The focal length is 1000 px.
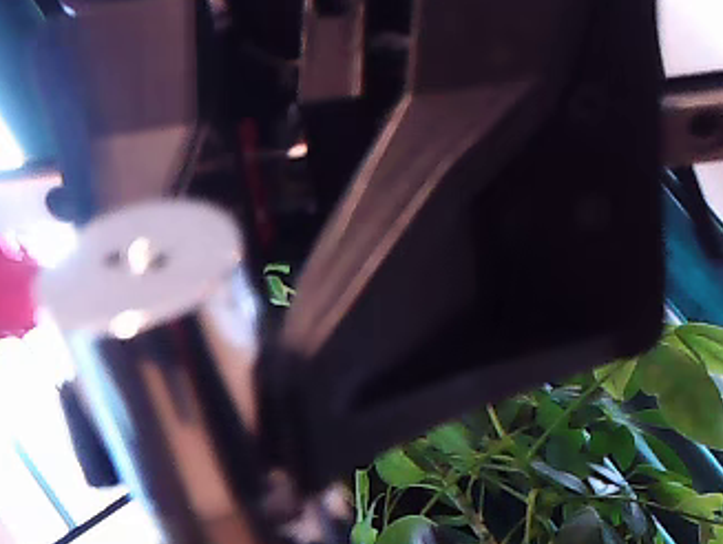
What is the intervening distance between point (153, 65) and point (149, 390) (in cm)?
7.3

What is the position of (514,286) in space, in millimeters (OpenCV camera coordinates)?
(20, 2, 135)

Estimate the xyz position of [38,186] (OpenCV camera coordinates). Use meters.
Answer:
(-0.055, -0.015, 0.170)

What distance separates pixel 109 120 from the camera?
0.134 metres

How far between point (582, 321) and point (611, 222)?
0.014 meters

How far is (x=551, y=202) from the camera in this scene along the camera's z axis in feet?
0.442

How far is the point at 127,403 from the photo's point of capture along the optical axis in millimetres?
76

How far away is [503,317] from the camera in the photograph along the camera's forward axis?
13.0 cm

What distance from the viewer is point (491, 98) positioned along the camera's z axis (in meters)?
0.118

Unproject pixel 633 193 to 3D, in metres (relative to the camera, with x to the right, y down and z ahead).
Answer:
(0.035, -0.010, 0.134)

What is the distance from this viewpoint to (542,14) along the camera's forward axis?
0.124 meters

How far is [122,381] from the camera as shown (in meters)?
0.075

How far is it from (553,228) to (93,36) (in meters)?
0.070

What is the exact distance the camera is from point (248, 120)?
0.144 m

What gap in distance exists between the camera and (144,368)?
7.4cm
